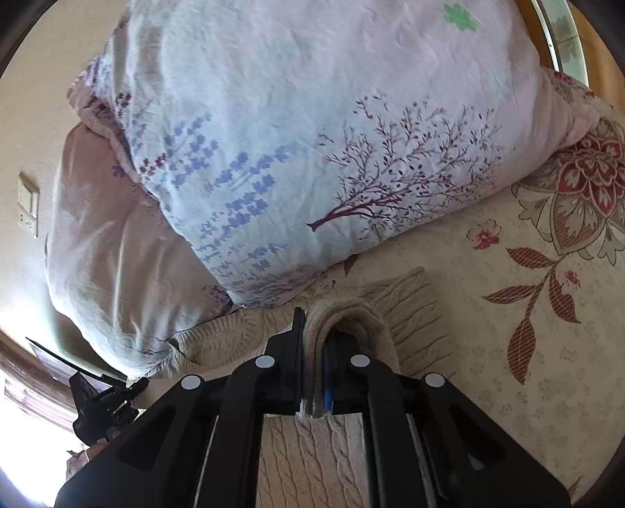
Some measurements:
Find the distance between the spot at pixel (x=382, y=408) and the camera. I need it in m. 0.056
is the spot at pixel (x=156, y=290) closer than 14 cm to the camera No
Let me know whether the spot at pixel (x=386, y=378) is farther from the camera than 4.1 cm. Yes
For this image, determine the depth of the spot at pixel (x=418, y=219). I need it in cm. 15.5
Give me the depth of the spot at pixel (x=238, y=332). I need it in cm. 26.7
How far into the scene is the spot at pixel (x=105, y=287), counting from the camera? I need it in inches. 9.2
